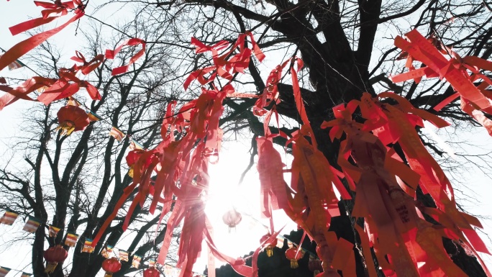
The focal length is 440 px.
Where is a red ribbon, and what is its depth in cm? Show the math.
Pixel: (131, 60)
Opposite edges: (111, 74), (142, 39)
Span in pixels = sqrt((142 - 111)**2 + (74 - 39)**2) = 47 px
Actual span ~ 33.0 cm
Distance from the camera = focal length * actual span / span in pixels = 440 * 33.0 / 47 = 308.9 cm
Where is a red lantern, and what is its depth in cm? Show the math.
Pixel: (72, 119)
Opposite edges: (58, 121), (88, 117)
Span in pixels = sqrt((88 - 58)**2 + (121 - 117)**2) = 30 px
Actual span ~ 28.8 cm
Distance from the camera = focal length * actual span / span in pixels = 440 * 28.8 / 30 = 422.4 cm
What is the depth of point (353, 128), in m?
2.259
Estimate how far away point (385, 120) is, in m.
2.359
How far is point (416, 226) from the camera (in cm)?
195.4
